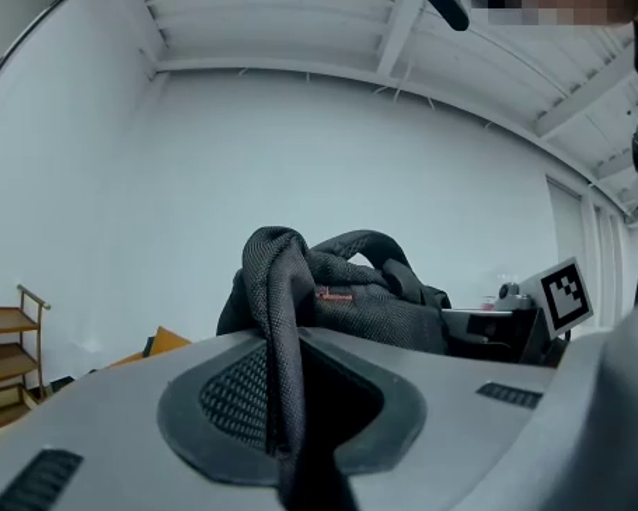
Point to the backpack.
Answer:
[366, 292]

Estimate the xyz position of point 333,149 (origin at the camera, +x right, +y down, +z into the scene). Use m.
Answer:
(0.109, -0.705, 1.313)

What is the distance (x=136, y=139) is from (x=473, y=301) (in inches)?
106.42

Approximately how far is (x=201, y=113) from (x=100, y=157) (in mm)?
810

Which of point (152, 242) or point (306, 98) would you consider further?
point (306, 98)

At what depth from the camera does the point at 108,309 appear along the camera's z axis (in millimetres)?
1005

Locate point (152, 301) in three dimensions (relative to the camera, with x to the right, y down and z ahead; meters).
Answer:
(-1.008, 0.318, 1.069)

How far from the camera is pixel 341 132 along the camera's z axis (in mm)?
1334

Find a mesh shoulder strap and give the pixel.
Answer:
(278,334)

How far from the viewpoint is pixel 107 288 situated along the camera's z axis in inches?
39.87

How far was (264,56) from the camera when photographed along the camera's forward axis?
43.23 inches

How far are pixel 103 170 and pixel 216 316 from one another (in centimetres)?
128.7

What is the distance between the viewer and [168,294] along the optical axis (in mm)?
1092

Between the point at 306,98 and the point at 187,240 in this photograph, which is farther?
the point at 306,98

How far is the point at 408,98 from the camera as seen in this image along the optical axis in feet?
4.74

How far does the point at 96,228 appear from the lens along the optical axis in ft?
3.25

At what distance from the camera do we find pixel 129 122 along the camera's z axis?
1016 mm

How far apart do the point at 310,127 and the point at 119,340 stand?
1964 mm
